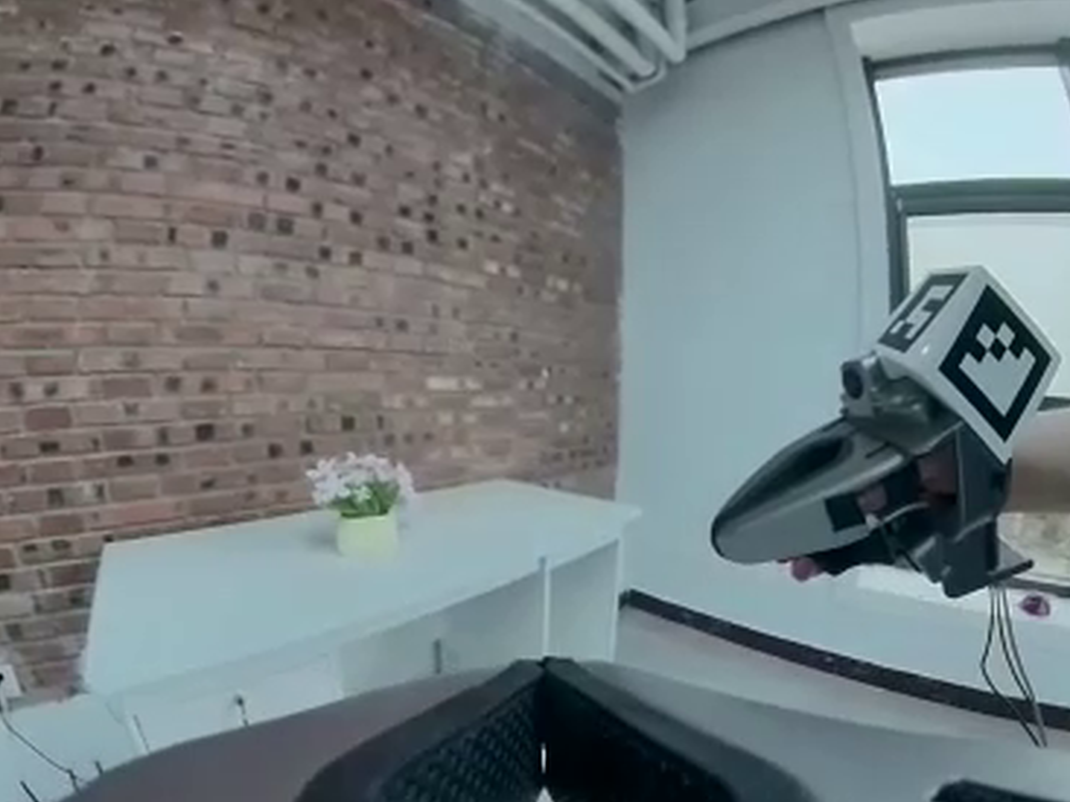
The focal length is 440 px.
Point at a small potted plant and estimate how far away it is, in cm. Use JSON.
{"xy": [360, 488], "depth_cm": 83.3}
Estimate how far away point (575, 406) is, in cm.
194.4
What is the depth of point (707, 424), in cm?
186.6
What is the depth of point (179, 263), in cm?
83.5
